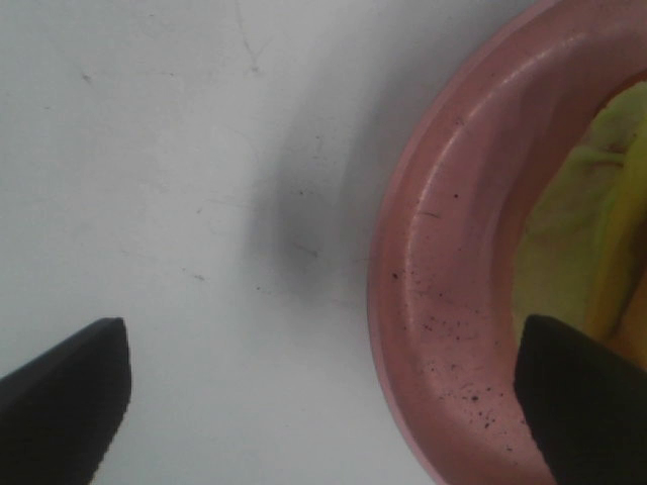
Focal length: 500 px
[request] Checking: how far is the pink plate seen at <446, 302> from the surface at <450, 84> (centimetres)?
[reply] About 8.0cm.
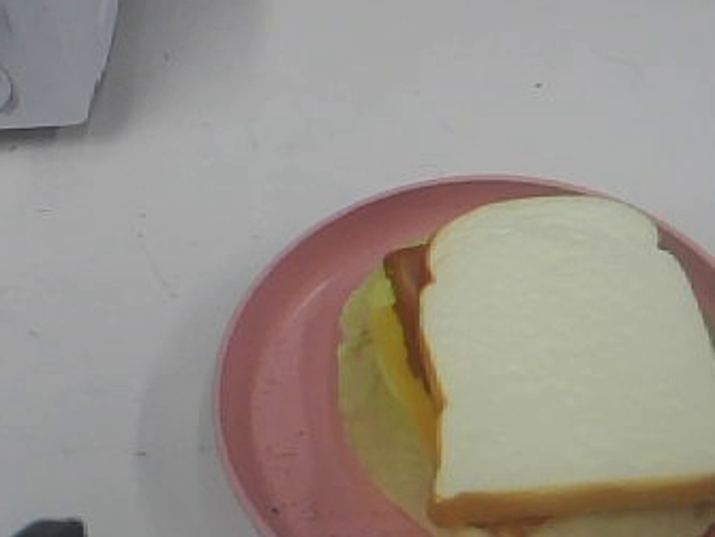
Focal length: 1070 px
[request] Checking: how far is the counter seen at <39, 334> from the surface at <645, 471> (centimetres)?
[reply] About 26.2cm.
